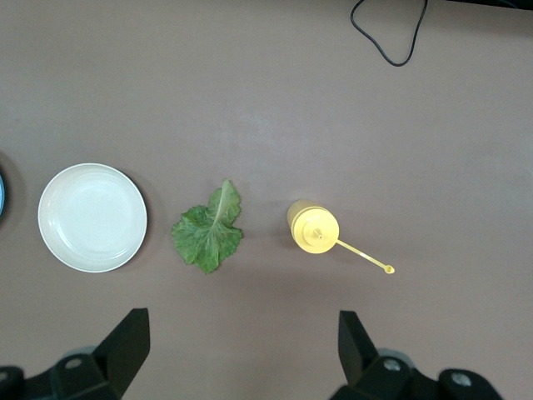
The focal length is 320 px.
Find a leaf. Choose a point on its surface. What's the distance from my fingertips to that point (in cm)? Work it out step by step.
Where the fingertips would meet: at (247, 318), depth ≈ 16.4 cm
Leaf: at (206, 237), depth ≈ 58.4 cm
Forward = object depth − fingertip depth = 58.4 − 16.4 = 42.0 cm
Right of the fingertips ≈ -10.2 cm
Down from the fingertips ≈ 0.5 cm
Straight-line distance = √(forward² + right² + down²) = √(42.0² + (-10.2)² + 0.5²) = 43.2 cm
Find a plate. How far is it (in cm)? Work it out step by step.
Location: (92, 216)
Edge pixels: (37, 217), (146, 217)
Size in the image = 146 − 37 = 109 px
True size ≈ 19.7 cm
Depth = focal length × true size / size in the image = 320 × 19.7 / 109 = 57.8 cm
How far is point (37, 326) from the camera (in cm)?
61.6
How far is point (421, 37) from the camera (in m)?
0.57
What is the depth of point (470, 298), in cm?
60.4
